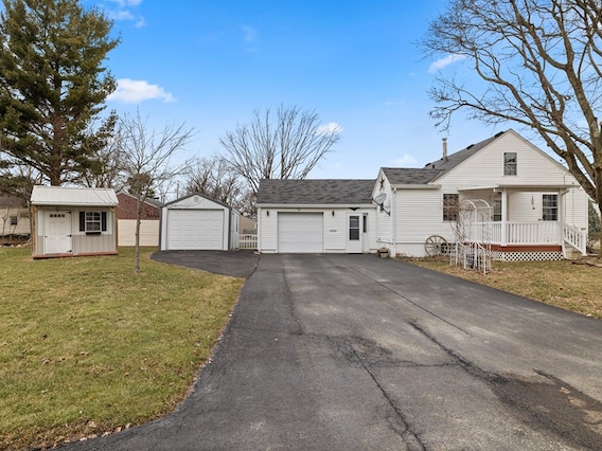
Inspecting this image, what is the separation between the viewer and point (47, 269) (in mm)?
10564

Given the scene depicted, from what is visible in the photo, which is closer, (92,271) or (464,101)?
(92,271)

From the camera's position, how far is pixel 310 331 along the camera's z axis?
5004 mm

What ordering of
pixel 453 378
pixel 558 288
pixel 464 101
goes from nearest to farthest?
pixel 453 378
pixel 558 288
pixel 464 101

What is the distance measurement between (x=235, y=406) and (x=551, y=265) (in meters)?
13.3

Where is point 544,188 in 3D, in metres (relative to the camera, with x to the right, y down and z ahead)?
(9.17, -1.38, 13.52)

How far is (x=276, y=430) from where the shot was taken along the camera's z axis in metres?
2.55

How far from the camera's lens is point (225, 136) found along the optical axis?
3135 cm

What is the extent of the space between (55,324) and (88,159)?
60.5 feet

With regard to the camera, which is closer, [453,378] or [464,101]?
[453,378]

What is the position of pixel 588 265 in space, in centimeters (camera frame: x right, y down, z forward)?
(971, 134, 1210)

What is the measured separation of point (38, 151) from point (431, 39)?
20.6 metres

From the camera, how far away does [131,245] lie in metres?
23.7

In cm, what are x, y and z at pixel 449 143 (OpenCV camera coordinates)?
(877, -484, 2110)

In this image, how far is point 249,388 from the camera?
3253 mm

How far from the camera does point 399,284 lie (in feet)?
29.4

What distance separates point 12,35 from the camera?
1858 centimetres

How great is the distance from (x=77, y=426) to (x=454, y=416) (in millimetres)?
2782

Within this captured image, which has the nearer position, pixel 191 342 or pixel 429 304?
pixel 191 342

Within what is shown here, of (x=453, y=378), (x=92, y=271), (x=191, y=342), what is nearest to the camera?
(x=453, y=378)

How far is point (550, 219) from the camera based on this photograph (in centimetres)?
1626

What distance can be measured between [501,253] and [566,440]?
42.5 feet

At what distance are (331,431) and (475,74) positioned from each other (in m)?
15.5
